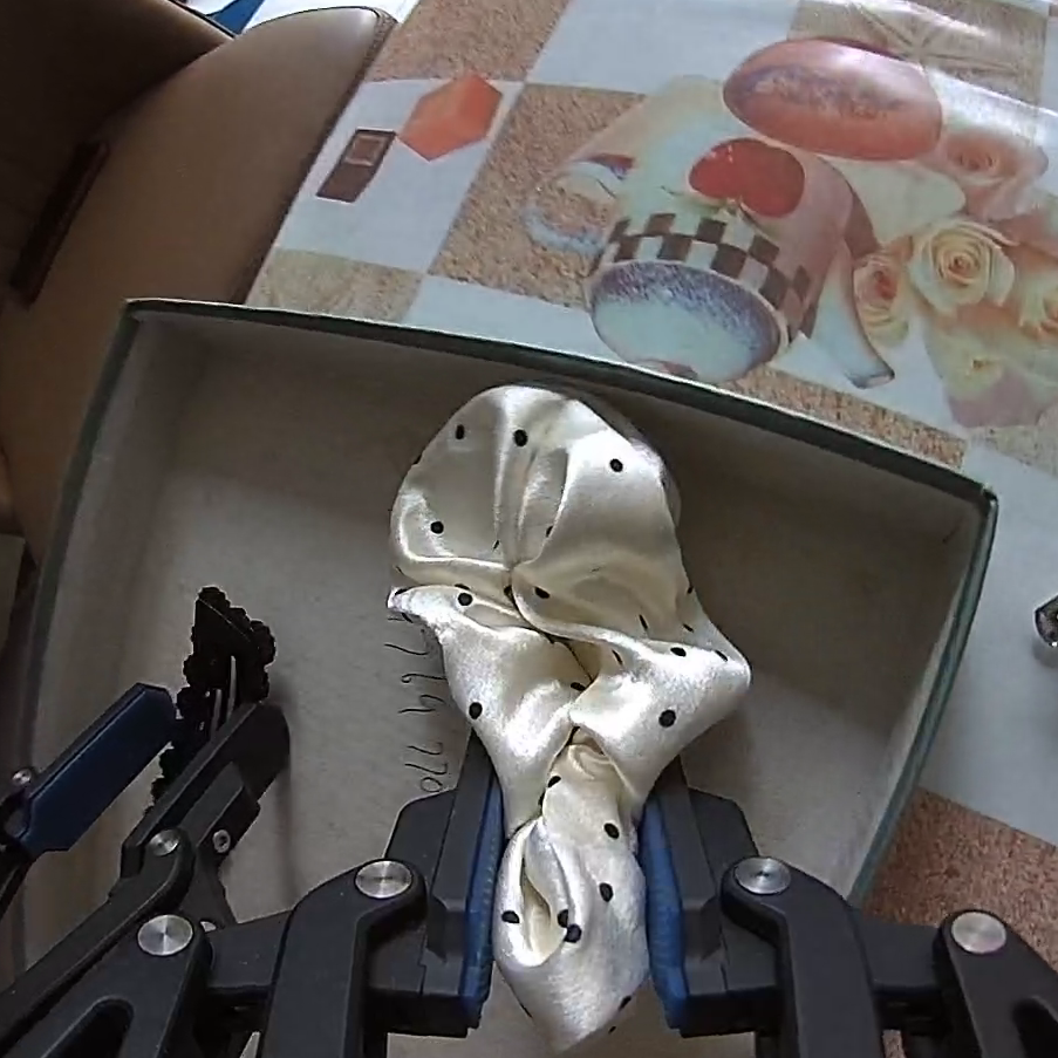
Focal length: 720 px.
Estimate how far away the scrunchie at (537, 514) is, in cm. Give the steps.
True size ≈ 4.2 cm
Edges: (476, 734), (741, 655)
Size in pixels = √((741 − 476)² + (734 − 655)²) = 277 px
Distance from the camera = focal length × true size ÷ size in pixels = 720 × 4.2 ÷ 277 = 10.9 cm
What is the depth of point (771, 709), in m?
0.126
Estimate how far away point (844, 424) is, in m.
0.131
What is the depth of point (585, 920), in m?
0.079
